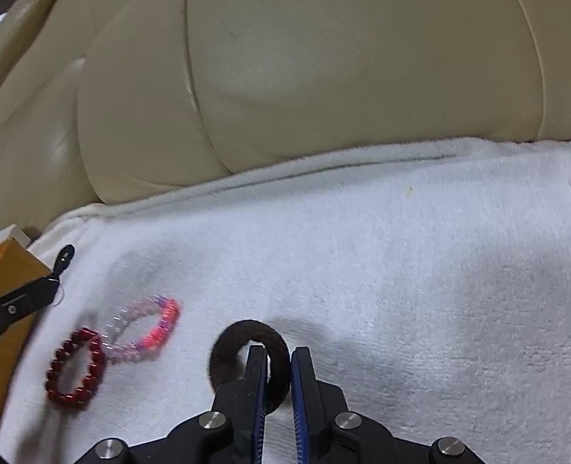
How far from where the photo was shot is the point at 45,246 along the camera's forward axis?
38.0 cm

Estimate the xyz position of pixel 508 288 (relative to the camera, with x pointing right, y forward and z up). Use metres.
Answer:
(0.106, 0.132, -0.023)

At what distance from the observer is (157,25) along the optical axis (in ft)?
0.90

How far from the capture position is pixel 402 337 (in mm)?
136

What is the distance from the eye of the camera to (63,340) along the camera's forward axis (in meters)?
0.21

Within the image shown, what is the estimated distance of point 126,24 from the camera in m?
0.30

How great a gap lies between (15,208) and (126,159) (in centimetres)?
31.6

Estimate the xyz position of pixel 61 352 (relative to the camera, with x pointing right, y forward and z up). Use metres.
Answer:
(-0.165, 0.194, -0.084)

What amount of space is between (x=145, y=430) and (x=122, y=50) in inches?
14.41

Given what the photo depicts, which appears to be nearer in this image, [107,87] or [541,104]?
[541,104]

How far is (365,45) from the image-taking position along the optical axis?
213mm

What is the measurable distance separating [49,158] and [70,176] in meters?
0.05

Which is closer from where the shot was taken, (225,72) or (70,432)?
(70,432)

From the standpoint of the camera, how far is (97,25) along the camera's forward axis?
0.42 m

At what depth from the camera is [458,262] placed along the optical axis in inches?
6.00

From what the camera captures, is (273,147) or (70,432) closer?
(70,432)

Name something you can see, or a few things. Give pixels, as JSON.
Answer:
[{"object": "red bead bracelet", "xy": [76, 368]}, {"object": "pink bead bracelet", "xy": [146, 330]}, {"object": "dark brown hair tie", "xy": [248, 334]}]

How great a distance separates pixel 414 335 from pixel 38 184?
1.775 ft
